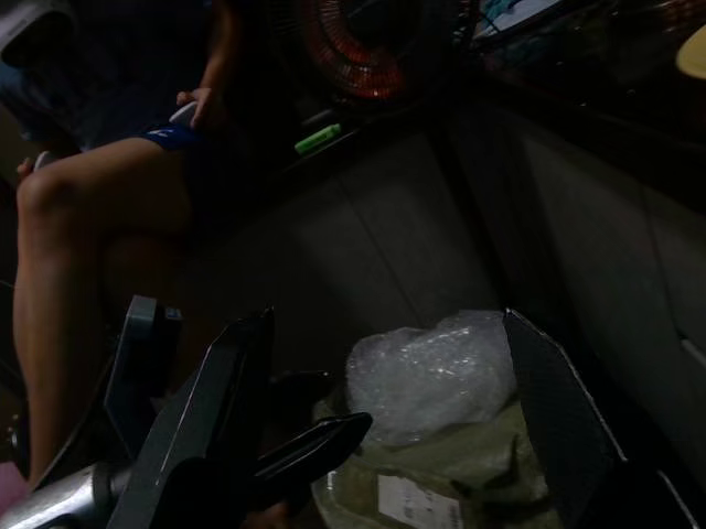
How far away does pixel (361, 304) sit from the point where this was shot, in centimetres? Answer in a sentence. Measured from the camera, pixel (361, 304) is 102.1 cm away.
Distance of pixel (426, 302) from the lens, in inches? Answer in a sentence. In camera coordinates, pixel (426, 302) has a depth of 39.9 in.
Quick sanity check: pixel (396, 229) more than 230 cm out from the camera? no
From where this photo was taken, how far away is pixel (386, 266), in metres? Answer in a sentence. Seen from the camera, pixel (386, 266) lies at a depth of 0.978 m.
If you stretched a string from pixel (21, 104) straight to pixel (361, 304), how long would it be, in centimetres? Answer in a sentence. The 3D distance between pixel (21, 104) and pixel (361, 304) comes to 87.8 cm.
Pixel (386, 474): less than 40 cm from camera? no
